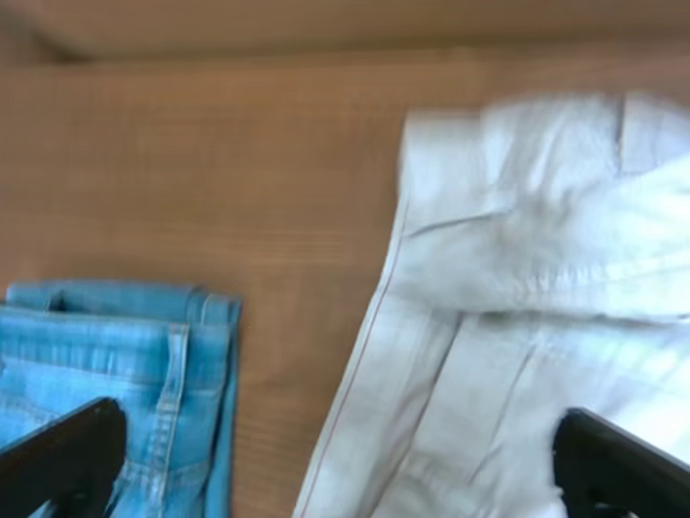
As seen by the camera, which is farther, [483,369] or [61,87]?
[61,87]

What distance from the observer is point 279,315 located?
0.33m

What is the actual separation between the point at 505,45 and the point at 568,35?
0.04 metres

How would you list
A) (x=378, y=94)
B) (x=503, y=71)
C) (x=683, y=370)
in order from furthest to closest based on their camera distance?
1. (x=378, y=94)
2. (x=503, y=71)
3. (x=683, y=370)

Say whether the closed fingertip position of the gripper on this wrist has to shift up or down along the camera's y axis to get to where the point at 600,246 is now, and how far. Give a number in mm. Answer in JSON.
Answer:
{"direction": "up", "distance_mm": 41}

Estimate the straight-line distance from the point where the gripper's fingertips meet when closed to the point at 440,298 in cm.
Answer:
21.5

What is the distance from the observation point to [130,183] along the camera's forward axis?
406mm

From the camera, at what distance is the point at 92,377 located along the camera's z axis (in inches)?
11.84

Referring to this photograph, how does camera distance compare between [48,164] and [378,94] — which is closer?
[378,94]

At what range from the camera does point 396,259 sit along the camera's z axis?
31.5 cm

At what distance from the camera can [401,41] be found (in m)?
0.35

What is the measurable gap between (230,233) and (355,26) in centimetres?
18.1

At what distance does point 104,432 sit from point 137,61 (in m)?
0.45

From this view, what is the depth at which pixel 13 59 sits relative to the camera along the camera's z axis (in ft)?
1.63

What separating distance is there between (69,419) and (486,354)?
0.25 m

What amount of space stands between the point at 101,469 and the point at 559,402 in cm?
24.9

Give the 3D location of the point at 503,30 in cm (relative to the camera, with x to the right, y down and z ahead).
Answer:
(10.9, -15.7, 32.0)

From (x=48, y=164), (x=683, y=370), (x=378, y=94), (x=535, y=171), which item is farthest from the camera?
(x=48, y=164)

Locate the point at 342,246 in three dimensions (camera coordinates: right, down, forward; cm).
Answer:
(-0.1, -0.9, 32.9)

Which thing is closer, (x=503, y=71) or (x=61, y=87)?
(x=503, y=71)

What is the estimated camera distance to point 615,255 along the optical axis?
0.26 m

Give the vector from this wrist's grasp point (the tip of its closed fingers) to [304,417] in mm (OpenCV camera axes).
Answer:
(-26, 71, 212)

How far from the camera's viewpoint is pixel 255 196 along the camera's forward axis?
363mm

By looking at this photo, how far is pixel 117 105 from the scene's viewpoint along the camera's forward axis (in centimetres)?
43.5

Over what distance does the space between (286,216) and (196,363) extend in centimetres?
12.3

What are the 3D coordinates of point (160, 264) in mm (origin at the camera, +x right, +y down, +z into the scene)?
(-148, 4, 374)

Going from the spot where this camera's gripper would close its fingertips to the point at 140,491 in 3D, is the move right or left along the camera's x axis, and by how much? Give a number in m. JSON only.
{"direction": "left", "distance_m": 0.123}
